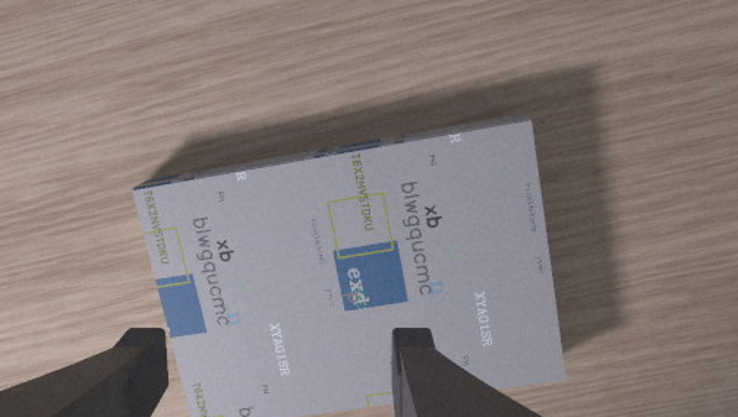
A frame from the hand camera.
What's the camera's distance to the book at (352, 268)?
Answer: about 30.3cm
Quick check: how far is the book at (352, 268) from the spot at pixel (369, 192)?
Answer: about 3.5cm
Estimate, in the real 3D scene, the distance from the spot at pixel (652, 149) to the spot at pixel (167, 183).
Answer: about 21.3cm
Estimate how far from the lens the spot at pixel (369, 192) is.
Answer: about 29.5cm
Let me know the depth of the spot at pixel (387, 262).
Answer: about 30.2cm
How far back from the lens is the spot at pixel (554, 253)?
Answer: about 31.8cm
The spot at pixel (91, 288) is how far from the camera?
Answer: about 33.1cm
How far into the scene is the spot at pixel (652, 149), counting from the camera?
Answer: about 30.5cm
